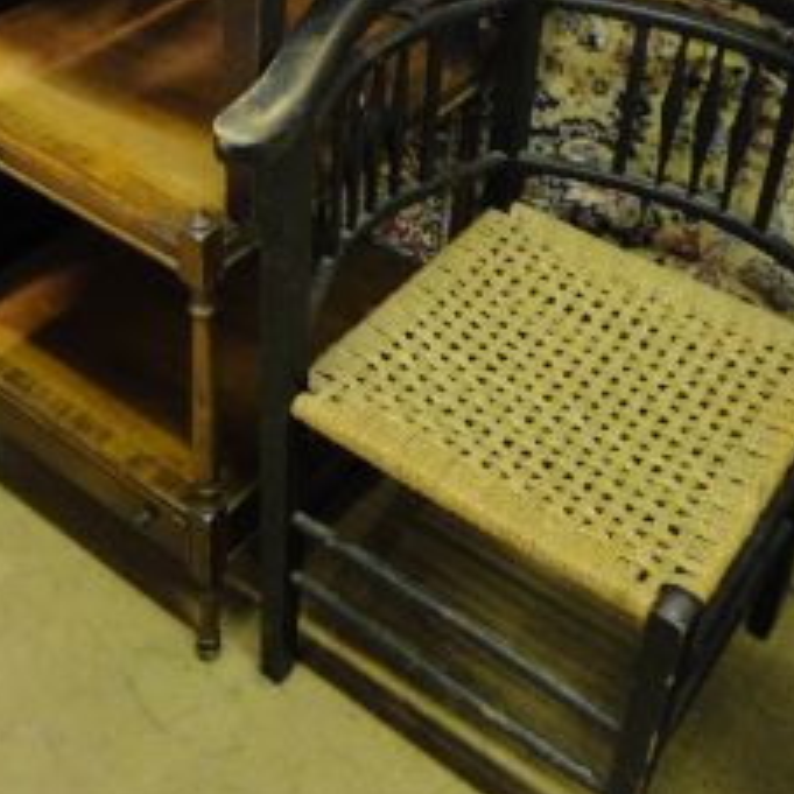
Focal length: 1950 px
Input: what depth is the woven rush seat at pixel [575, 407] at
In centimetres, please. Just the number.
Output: 160.5
